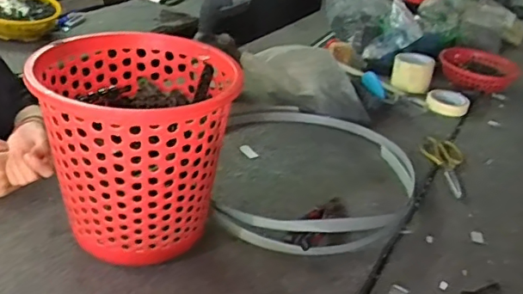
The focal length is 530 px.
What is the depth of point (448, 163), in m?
0.986
